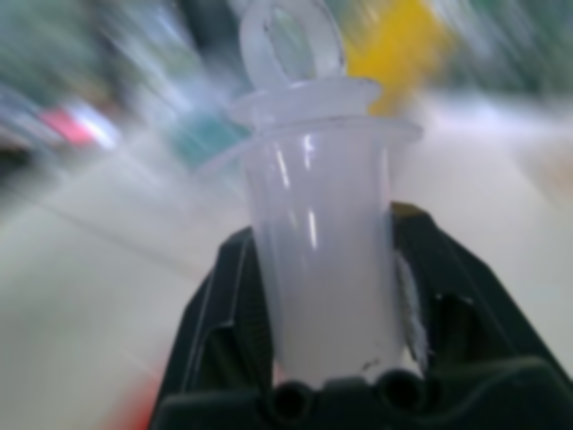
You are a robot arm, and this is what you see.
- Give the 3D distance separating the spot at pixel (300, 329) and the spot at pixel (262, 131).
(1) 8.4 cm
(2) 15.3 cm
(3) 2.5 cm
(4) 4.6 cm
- (4) 4.6 cm
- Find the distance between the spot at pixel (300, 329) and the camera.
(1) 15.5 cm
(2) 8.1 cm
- (2) 8.1 cm
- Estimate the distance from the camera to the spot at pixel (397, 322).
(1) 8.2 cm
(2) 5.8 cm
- (1) 8.2 cm
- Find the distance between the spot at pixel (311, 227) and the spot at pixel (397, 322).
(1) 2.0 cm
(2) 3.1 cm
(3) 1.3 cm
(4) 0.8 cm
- (2) 3.1 cm
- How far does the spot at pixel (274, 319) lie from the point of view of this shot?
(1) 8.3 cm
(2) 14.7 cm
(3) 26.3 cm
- (1) 8.3 cm
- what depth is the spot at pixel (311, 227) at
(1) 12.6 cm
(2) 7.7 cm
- (2) 7.7 cm
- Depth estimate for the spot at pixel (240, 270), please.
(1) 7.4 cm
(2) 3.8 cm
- (1) 7.4 cm
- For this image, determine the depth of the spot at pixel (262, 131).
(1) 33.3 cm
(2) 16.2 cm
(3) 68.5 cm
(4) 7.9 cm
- (4) 7.9 cm
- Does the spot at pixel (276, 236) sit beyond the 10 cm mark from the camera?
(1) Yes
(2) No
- (2) No
